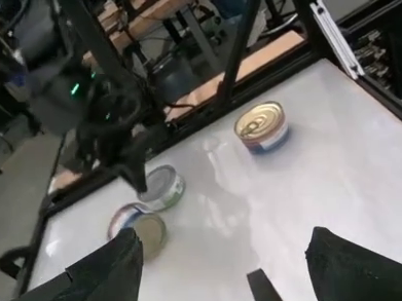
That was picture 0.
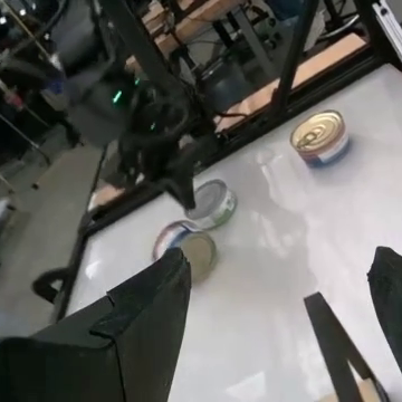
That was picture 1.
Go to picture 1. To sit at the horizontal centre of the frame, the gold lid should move left.
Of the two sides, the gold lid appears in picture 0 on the right.
